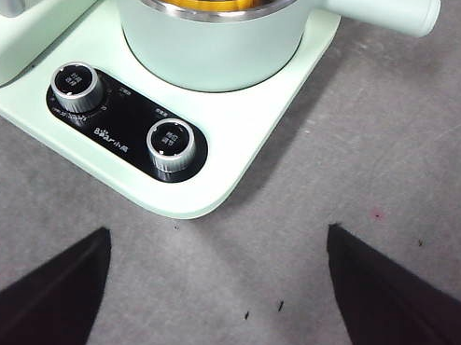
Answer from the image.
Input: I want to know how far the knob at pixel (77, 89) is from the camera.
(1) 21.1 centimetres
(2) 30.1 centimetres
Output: 2
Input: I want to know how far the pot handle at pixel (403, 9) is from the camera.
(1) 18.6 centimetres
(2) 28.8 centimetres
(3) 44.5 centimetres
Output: 2
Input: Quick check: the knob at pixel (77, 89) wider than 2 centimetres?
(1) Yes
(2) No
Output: 1
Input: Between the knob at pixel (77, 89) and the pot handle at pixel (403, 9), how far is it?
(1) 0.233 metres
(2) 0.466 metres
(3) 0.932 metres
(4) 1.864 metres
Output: 1
